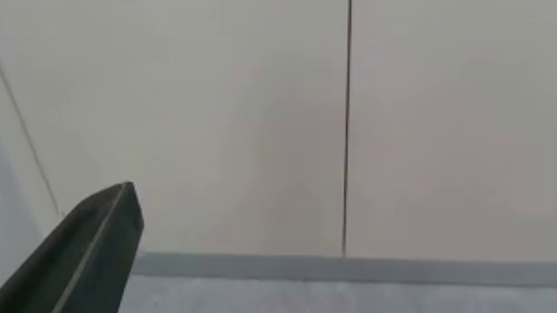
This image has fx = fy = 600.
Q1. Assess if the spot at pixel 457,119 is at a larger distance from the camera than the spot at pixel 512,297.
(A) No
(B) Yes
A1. A

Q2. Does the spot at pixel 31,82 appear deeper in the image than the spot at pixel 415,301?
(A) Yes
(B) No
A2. B

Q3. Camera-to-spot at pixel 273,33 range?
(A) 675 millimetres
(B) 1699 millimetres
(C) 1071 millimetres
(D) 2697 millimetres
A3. A

